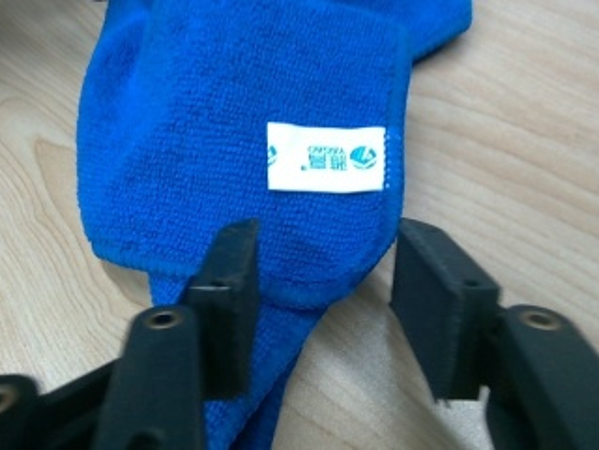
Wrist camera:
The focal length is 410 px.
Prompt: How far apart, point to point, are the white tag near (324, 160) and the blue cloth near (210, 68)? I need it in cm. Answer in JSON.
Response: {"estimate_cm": 4.7}

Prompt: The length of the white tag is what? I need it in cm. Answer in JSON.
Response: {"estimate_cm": 3.6}

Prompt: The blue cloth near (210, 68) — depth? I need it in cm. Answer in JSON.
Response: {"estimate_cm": 13.1}

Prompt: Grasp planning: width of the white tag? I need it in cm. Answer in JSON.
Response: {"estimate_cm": 2.1}

